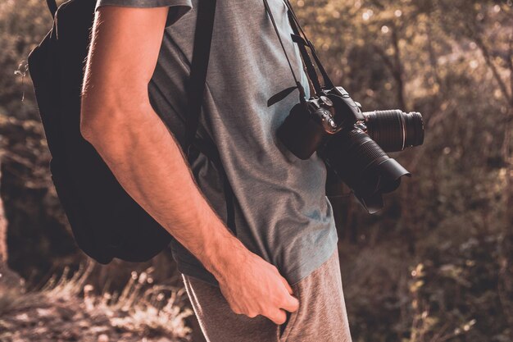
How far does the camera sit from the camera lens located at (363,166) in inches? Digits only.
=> 43.2
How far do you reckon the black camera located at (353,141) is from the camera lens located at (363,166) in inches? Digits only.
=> 1.9
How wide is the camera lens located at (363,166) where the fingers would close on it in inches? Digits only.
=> 2.7
